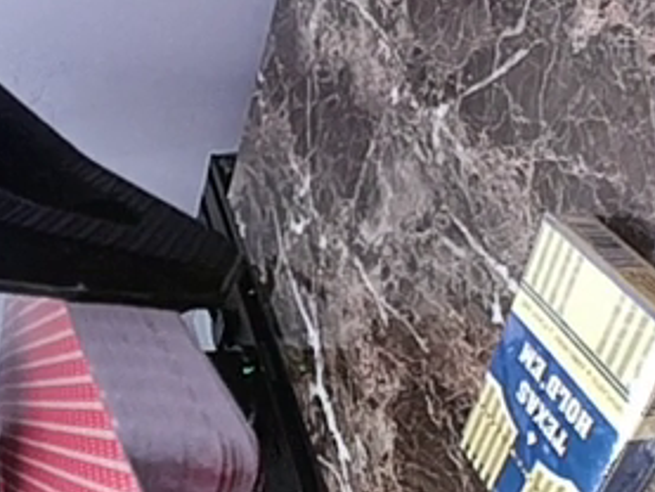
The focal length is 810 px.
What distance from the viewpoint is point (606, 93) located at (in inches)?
9.54

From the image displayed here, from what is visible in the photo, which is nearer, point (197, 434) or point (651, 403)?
point (197, 434)

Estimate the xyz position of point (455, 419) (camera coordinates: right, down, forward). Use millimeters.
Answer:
(52, 69, 317)

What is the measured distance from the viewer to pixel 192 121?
2.045 ft

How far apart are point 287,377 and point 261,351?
3.6cm

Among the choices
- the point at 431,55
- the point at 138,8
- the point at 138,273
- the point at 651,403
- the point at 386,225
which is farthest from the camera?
the point at 138,8

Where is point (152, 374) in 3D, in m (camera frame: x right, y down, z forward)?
(-0.021, 0.015, 0.094)

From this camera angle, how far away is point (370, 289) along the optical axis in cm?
39.2

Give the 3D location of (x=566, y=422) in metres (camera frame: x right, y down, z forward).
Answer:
(0.070, 0.051, 0.226)

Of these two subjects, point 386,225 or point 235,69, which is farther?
point 235,69

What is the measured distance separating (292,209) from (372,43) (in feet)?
0.432

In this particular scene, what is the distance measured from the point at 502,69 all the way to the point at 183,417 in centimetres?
23.8

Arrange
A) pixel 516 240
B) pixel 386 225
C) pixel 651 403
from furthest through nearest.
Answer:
pixel 386 225, pixel 516 240, pixel 651 403

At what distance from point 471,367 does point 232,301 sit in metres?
0.274

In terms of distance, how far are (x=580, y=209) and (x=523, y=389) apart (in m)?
0.060

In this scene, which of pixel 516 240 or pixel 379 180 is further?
pixel 379 180

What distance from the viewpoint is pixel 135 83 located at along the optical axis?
0.584 meters

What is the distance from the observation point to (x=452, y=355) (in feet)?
1.057

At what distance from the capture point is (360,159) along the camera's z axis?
40.6 cm

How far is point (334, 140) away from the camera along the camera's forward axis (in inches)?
17.04

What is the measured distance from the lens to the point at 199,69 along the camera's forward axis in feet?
1.947

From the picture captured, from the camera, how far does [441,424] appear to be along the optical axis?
12.89 inches
